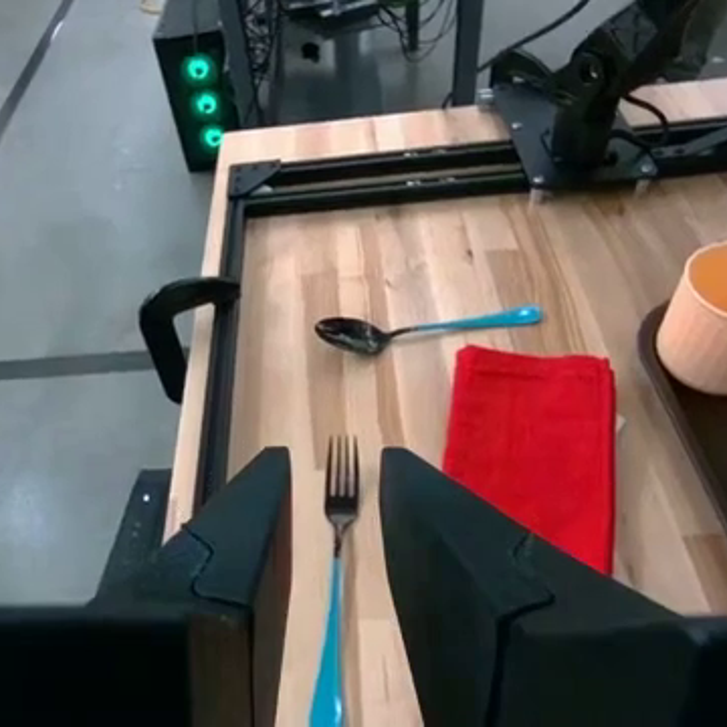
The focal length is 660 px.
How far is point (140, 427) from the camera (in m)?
1.623
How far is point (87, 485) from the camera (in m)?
1.529
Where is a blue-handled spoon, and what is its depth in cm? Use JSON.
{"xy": [350, 334], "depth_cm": 57.0}
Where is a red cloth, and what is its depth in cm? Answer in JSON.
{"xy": [534, 404], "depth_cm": 50.8}
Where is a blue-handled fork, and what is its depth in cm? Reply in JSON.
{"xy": [342, 453], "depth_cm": 51.5}
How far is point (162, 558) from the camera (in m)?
0.068
